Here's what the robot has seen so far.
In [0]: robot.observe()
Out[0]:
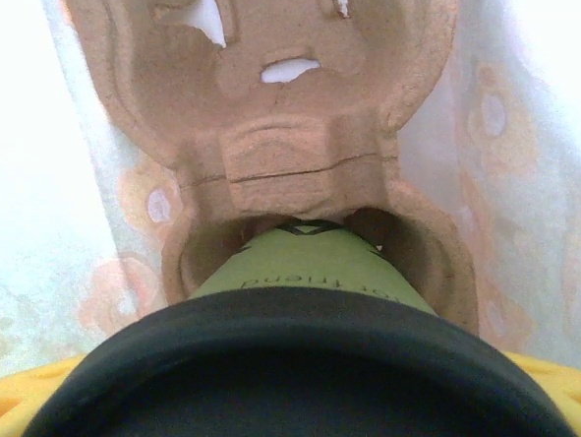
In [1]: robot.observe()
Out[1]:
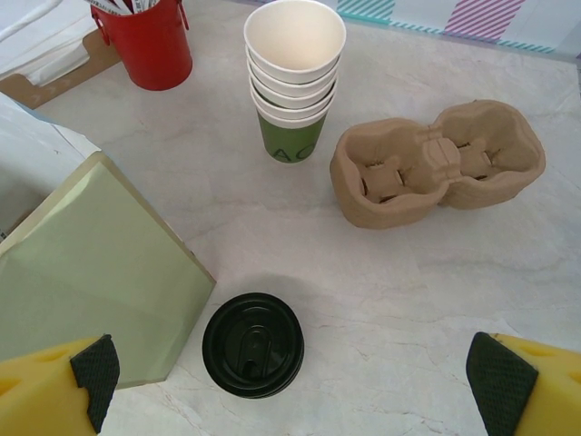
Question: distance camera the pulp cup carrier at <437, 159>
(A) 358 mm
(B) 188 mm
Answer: (A) 358 mm

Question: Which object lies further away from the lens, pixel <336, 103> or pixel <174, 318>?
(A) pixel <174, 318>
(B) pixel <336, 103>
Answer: (B) pixel <336, 103>

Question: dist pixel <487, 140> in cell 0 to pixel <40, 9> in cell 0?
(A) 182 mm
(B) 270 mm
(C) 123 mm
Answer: (A) 182 mm

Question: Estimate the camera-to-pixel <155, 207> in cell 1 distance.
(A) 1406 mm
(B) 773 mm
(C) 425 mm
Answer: (C) 425 mm

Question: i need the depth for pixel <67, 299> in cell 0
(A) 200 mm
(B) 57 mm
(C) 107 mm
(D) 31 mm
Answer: (A) 200 mm

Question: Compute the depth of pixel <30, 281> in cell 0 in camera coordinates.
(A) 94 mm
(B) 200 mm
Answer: (B) 200 mm

